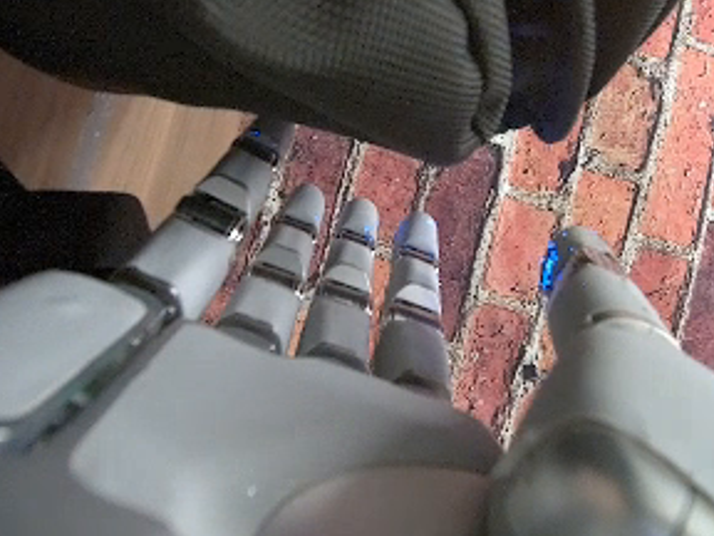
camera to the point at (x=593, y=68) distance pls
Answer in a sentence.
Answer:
The z-distance from the camera to the point at (x=593, y=68) is 0.142 metres.
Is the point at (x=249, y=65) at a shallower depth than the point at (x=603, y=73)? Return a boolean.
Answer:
True
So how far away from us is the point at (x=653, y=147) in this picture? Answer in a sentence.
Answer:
The estimated depth of the point at (x=653, y=147) from the camera is 0.520 metres.
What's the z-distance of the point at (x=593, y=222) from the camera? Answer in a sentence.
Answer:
The distance between the lens and the point at (x=593, y=222) is 0.526 metres.
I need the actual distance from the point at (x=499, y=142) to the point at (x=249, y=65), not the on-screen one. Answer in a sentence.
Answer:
The distance from the point at (x=499, y=142) to the point at (x=249, y=65) is 0.478 metres.
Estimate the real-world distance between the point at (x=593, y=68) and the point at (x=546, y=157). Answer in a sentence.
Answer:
Between the point at (x=593, y=68) and the point at (x=546, y=157), the distance is 0.401 metres.
